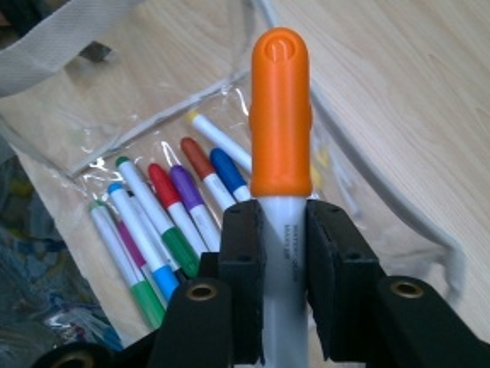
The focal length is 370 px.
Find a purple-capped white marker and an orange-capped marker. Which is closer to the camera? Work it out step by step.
Purple-capped white marker: pixel (193, 201), depth ≈ 33.4 cm
Orange-capped marker: pixel (281, 115), depth ≈ 10.6 cm
Comparison: 10.6 < 33.4
Answer: orange-capped marker
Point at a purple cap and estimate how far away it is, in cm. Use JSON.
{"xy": [181, 178], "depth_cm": 34.0}
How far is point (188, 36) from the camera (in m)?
0.401
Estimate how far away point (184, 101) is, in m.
0.376
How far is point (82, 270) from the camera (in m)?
0.336
